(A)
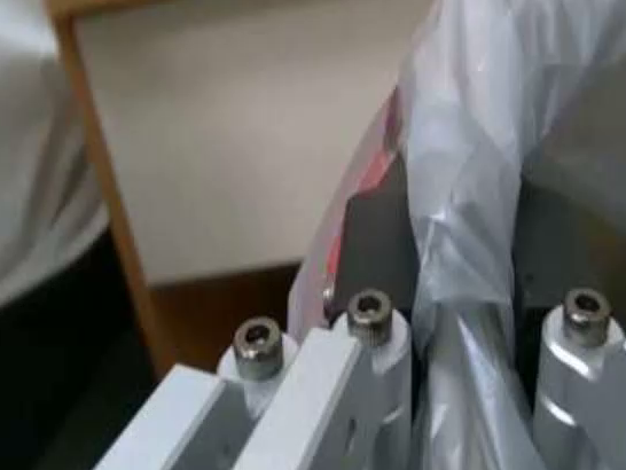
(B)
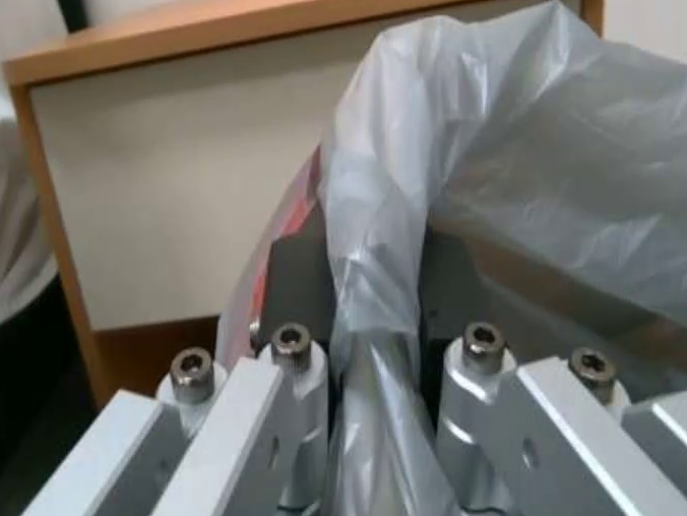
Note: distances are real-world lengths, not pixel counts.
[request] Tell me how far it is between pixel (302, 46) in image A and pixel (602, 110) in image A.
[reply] About 235 mm apart.
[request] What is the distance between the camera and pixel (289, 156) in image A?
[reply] Pixel (289, 156) in image A sits about 365 mm away.
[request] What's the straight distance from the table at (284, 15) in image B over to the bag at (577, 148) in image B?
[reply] Around 200 mm, point to point.
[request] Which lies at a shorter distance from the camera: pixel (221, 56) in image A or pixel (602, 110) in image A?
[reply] Pixel (602, 110) in image A is nearer.
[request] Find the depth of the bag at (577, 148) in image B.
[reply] Estimated at 129 mm.
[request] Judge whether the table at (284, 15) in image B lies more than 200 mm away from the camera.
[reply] Yes.
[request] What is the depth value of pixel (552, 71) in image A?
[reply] I'd say 111 mm.
